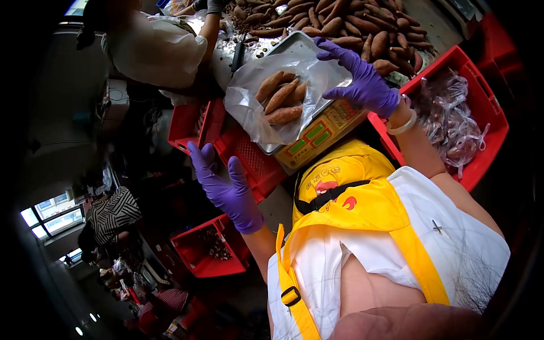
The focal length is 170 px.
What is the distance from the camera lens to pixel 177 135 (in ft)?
4.756

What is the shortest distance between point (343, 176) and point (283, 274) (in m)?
0.231

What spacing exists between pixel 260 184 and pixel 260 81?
568 mm

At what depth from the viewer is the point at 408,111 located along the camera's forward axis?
23.5 cm

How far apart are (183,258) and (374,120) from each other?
1.704 metres

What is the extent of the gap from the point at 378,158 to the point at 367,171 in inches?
2.86

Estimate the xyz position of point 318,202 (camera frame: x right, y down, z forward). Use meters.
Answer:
(0.075, 0.065, 0.341)

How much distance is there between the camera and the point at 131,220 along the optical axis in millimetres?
929

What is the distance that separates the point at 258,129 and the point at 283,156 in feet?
0.783

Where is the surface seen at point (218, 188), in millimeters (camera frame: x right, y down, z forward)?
(-99, 29, 261)

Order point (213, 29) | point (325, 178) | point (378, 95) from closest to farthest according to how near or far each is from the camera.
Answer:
point (378, 95)
point (325, 178)
point (213, 29)

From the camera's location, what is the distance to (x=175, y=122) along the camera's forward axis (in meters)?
1.379

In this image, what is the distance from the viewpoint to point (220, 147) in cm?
91.7

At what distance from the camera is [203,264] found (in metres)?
1.354

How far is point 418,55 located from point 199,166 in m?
0.772

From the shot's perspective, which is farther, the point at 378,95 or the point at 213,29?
the point at 213,29

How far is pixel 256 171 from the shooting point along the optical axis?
92.4 centimetres

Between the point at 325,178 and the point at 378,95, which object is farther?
the point at 325,178

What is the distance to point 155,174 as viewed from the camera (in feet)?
5.282

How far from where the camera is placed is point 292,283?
7.19 inches

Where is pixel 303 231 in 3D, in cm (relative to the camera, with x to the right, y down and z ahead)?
(3.2, 8.9, 24.2)

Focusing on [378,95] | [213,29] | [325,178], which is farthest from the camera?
[213,29]
